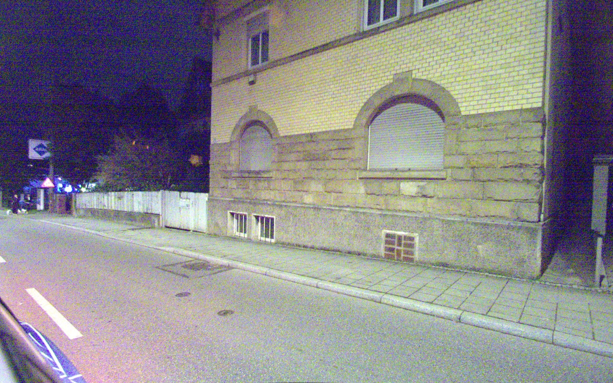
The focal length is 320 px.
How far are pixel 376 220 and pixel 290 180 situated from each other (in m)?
2.71

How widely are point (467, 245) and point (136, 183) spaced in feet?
50.4

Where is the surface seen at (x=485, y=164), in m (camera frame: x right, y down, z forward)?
(3.13, -0.43, 5.42)

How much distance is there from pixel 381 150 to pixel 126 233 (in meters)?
10.3

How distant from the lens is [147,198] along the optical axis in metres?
14.1

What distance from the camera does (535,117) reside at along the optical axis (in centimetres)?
497

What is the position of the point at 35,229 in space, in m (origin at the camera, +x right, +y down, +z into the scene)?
(-12.49, 1.79, 14.97)

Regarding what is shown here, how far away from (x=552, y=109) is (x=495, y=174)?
4.29ft

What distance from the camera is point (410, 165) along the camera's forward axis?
6.50 meters

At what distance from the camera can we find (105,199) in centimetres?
1780

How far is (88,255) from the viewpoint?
7937 millimetres

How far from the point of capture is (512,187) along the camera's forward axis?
5.15 m

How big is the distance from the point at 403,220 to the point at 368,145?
1818 mm

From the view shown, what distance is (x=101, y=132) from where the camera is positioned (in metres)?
28.3

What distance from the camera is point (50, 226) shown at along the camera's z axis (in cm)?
1636

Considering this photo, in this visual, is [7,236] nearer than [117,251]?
No

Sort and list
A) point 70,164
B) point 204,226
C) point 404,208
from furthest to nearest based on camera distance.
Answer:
point 70,164
point 204,226
point 404,208

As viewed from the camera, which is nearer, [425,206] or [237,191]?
[425,206]

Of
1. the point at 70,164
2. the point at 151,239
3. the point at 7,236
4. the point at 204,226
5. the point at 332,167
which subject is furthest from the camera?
the point at 70,164

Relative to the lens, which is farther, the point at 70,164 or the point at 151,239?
the point at 70,164

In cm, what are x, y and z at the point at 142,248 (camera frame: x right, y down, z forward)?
(-450, 160, 901)

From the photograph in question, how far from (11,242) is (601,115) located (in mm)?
26379

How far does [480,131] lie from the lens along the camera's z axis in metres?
5.45
